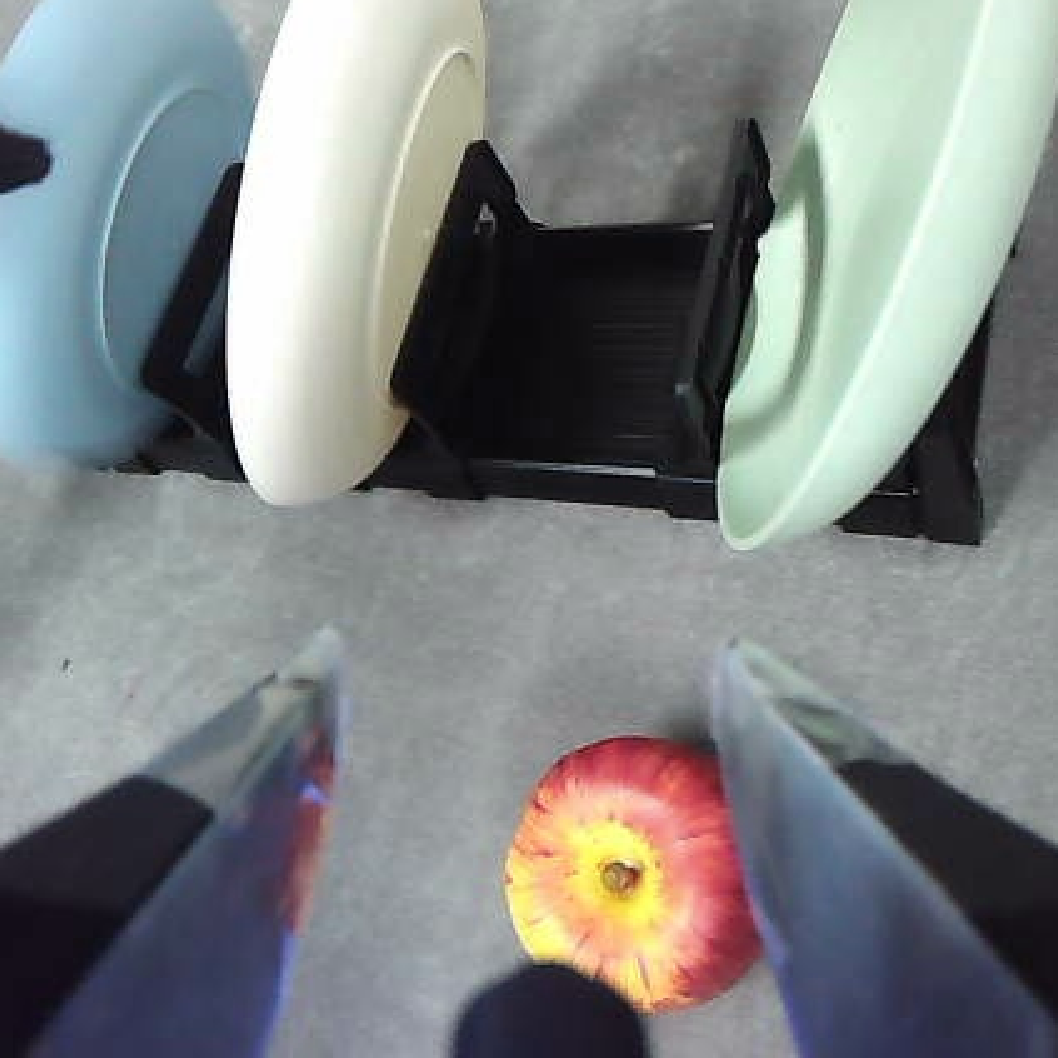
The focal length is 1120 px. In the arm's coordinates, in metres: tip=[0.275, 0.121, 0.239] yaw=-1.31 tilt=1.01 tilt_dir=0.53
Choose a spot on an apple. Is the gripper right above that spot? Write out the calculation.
Apple: at (626, 889)
Spot straight below the gripper: (842, 972)
Error right in the picture ≈ -0.043 m
Error up in the picture ≈ 0.014 m
Picture right, in the arm's axes = (cos(yaw), sin(yaw)) = (cos(-1.31), sin(-1.31)) = (0.258, -0.966)
Picture up, in the arm's axes = (-sin(yaw), cos(yaw)) = (0.966, 0.258)
Move = error right × picture right + error up × picture up = -0.043 × (0.258, -0.966) + 0.014 × (0.966, 0.258) = (0.002, 0.045) m
New position = tip + move = (0.275, 0.121) + (0.002, 0.045) = (0.277, 0.166) m
Length of the move = √(0.002² + 0.045²) = 0.045 m
Lined up (within 0.02 m)? 0.045 ≥ 0.02, so no
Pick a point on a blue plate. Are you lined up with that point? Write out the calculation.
Blue plate: at (121, 71)
Spot straight below the gripper: (842, 972)
Error right in the picture ≈ -0.170 m
Error up in the picture ≈ 0.256 m
Picture right, in the arm's axes = (cos(yaw), sin(yaw)) = (cos(-1.31), sin(-1.31)) = (0.258, -0.966)
Picture up, in the arm's axes = (-sin(yaw), cos(yaw)) = (0.966, 0.258)
Move = error right × picture right + error up × picture up = -0.170 × (0.258, -0.966) + 0.256 × (0.966, 0.258) = (0.203, 0.230) m
New position = tip + move = (0.275, 0.121) + (0.203, 0.230) = (0.478, 0.351) m
Length of the move = √(0.203² + 0.230²) = 0.307 m
Lined up (within 0.02 m)? 0.307 ≥ 0.02, so no
